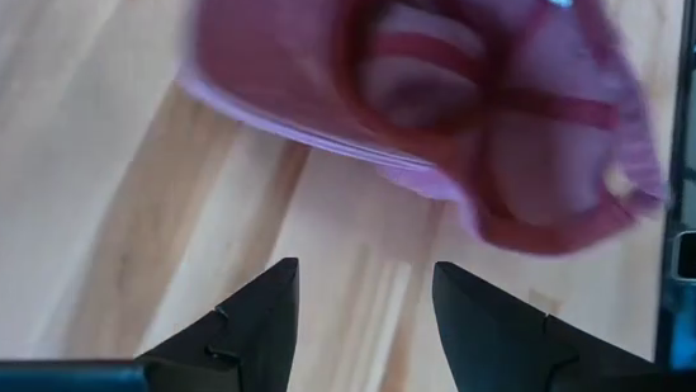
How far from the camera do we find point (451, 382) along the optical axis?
0.259 m

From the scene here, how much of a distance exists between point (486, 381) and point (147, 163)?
0.205 meters

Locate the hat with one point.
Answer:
[439, 99]

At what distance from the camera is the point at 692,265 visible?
0.332 meters

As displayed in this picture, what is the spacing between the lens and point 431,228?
278 mm

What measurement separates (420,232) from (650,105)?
0.297m

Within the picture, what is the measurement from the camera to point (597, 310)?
1.042 ft

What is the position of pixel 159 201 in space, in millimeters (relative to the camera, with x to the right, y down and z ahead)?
(-102, 3, 219)

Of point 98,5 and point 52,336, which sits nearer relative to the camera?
point 52,336

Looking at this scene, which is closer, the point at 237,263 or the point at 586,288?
the point at 237,263

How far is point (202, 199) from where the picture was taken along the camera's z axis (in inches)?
8.97

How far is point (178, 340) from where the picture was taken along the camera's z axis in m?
0.062

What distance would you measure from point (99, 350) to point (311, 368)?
0.357 ft

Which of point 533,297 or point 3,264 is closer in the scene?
point 3,264

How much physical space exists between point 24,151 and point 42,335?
91 mm

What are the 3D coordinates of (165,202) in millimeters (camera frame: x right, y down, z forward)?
(-99, 4, 220)

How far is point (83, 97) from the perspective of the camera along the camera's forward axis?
0.712 ft

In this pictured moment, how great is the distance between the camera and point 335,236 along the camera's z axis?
0.826 feet
